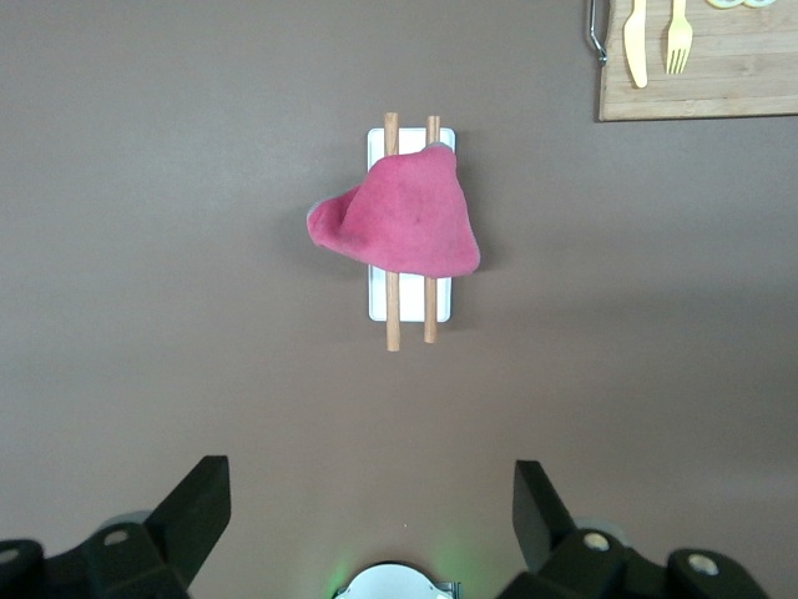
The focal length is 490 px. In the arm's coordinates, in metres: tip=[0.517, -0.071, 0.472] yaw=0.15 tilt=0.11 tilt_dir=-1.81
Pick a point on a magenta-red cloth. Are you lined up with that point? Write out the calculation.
Magenta-red cloth: at (403, 221)
Where the gripper would land: (408, 289)
Gap right in the image ≈ -0.002 m
Gap up in the image ≈ 0.083 m
Image right, in the arm's axes = (cos(yaw), sin(yaw)) = (cos(0.15), sin(0.15)) = (0.989, 0.149)
Image up, in the arm's axes = (-sin(yaw), cos(yaw)) = (-0.149, 0.989)
Move = gap right × image right + gap up × image up = -0.002 × (0.989, 0.149) + 0.083 × (-0.149, 0.989) = (-0.014, 0.082) m
Goal = tip + move = (0.517, -0.071) + (-0.014, 0.082) = (0.503, 0.011) m
Distance to move = √((-0.014)² + 0.082²) = 0.083 m
Lined up (within 0.02 m)? 0.083 ≥ 0.02, so no
